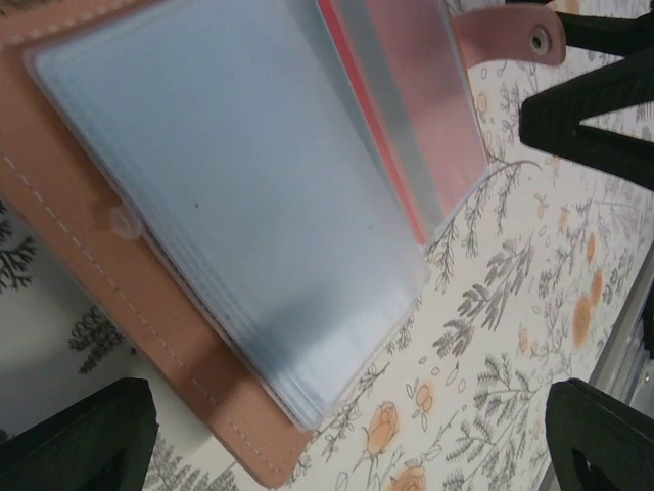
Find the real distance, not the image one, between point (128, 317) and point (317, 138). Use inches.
2.3in.

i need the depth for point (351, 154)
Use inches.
4.5in.

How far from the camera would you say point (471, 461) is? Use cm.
21.4cm.

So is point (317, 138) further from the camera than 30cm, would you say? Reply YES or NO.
NO.

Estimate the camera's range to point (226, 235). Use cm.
9.0cm.

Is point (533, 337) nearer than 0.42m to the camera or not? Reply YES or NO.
YES.

